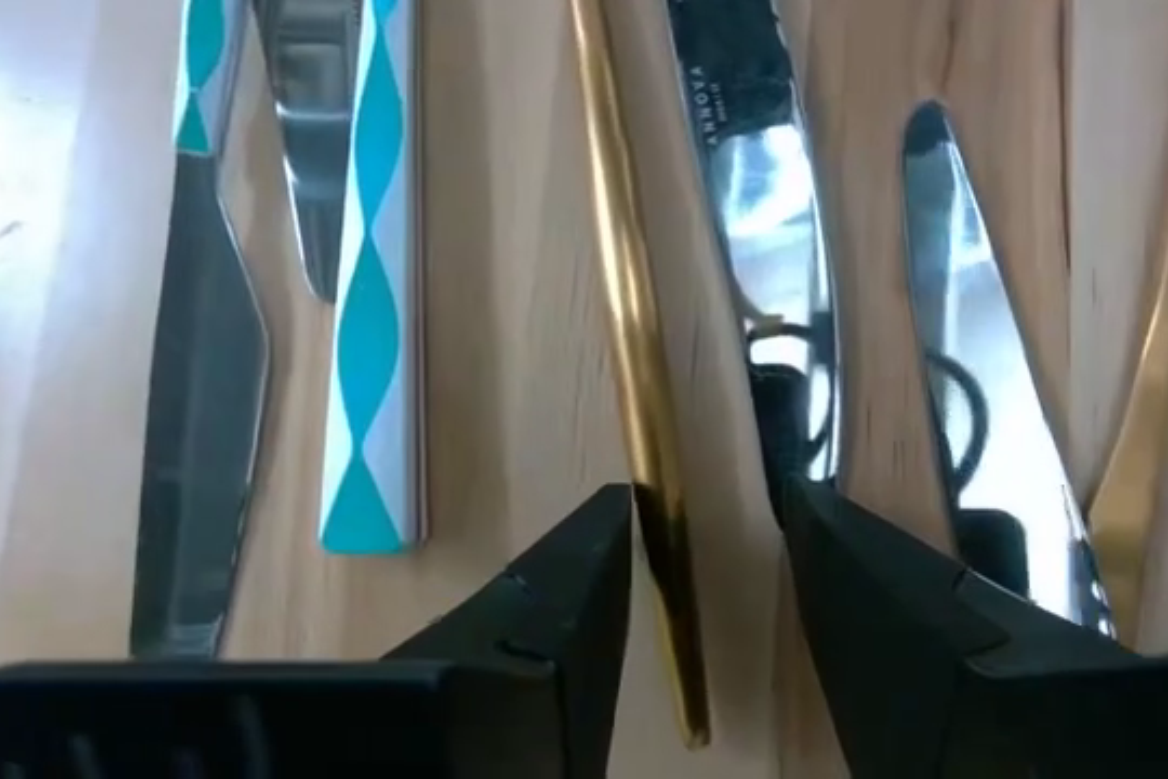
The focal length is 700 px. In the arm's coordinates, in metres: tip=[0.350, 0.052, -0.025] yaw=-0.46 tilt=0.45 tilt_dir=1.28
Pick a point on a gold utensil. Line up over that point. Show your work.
Gold utensil: pixel (647, 412)
Spot straight below the gripper: (718, 517)
Error right in the image: about -0.010 m
Error up in the image: about 0.015 m
Image right, in the arm's axes = (cos(yaw), sin(yaw)) = (cos(-0.46), sin(-0.46)) = (0.896, -0.444)
Image up, in the arm's axes = (-sin(yaw), cos(yaw)) = (0.444, 0.896)
Move = error right * image right + error up * image up = -0.010 * (0.896, -0.444) + 0.015 * (0.444, 0.896) = (-0.002, 0.018) m
Goal = tip + move = (0.350, 0.052) + (-0.002, 0.018) = (0.348, 0.070) m
Distance to move = sqrt((-0.002)^2 + 0.018^2) = 0.018 m
Already lined up (within 0.02 m)? 0.018 < 0.02, so yes
